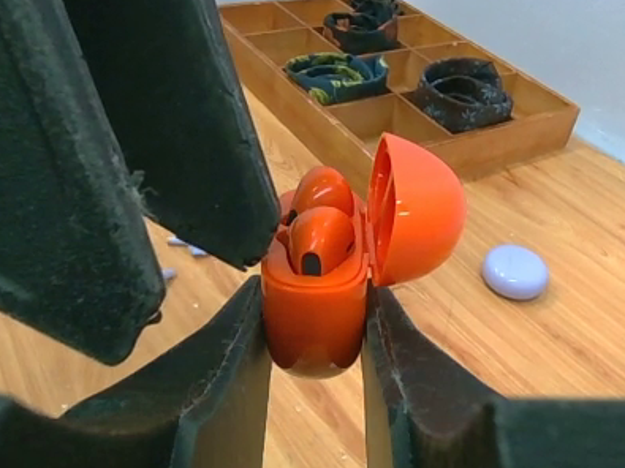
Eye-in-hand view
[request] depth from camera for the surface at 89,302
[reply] Looks like 7.4 centimeters.
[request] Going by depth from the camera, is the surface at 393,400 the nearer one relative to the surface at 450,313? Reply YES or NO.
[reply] YES.
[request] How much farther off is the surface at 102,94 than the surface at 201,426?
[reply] My estimate is 4.7 centimeters.
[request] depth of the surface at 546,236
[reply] It's 51.8 centimeters away.
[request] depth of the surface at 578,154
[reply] The camera is 63.2 centimeters from the surface at 578,154.
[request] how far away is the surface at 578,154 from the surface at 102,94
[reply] Looks like 60.8 centimeters.
